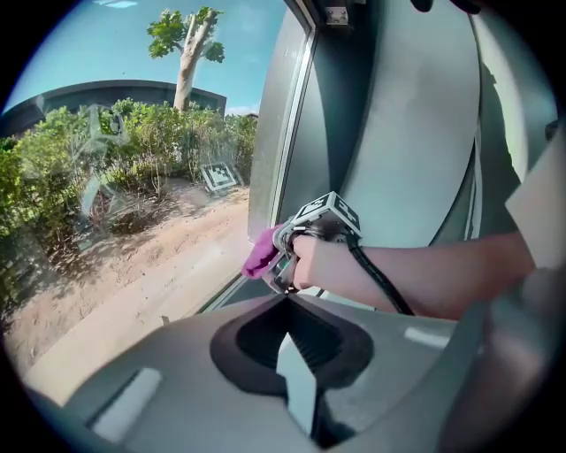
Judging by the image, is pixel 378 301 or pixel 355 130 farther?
pixel 355 130

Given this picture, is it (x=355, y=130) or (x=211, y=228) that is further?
(x=211, y=228)

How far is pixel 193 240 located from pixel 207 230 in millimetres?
100

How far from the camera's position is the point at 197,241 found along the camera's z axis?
0.56 metres

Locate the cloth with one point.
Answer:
(263,253)

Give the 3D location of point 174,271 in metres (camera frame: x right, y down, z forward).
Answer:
(-0.346, 0.135, 0.339)

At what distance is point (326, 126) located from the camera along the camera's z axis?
19.6 centimetres

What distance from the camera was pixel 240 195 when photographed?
1180mm

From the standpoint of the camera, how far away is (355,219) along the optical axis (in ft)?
0.60

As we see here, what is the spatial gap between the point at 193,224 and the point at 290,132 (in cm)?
73.4

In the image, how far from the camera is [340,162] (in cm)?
22.7

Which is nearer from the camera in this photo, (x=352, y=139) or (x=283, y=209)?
(x=352, y=139)

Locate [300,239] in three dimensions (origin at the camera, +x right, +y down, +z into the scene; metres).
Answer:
(0.022, 0.016, 0.191)

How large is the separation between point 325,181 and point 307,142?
0.08 metres

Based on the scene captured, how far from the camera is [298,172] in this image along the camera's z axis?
0.26 metres

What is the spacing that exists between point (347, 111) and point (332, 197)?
0.555ft

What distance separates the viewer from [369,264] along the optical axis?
11.8cm

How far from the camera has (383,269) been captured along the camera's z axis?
11.1 centimetres
